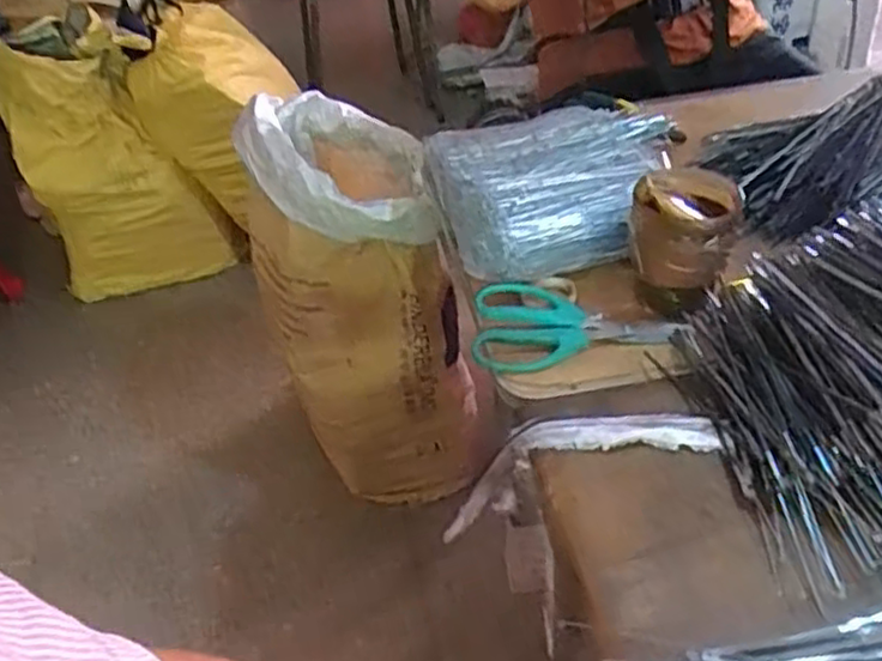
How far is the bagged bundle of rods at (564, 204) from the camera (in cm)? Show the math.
Opposite edges: (428, 171), (675, 124)
Real size ≈ 24.1 cm
Apparent size = √((675 - 428)² + (171 - 124)²) = 251 px
Focal length ≈ 810 px
Depth = focal length · real size / apparent size = 810 · 24.1 / 251 = 77.8 cm
